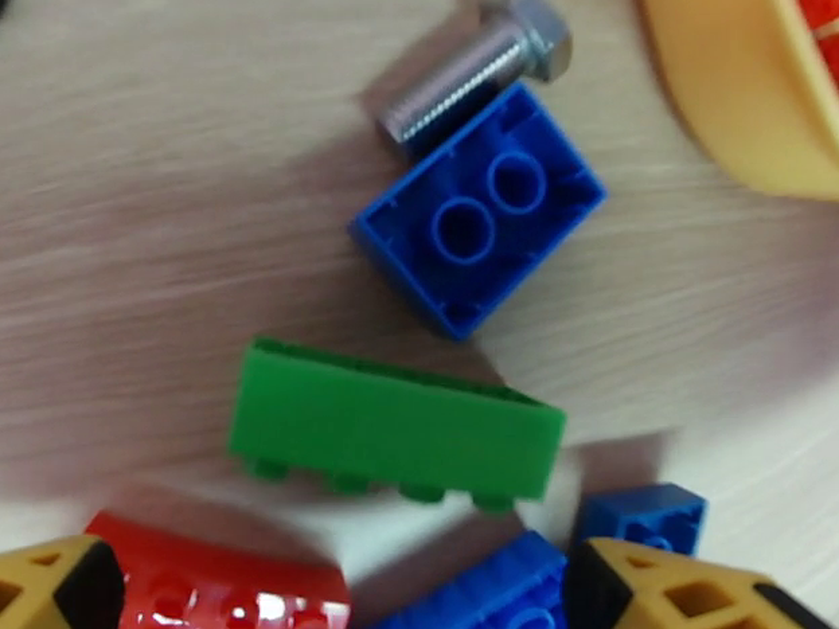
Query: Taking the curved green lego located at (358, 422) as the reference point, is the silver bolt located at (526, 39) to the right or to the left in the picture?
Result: Right.
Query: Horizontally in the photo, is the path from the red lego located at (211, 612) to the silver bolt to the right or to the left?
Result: Right.
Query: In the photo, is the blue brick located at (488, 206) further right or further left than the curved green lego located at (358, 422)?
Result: Right.
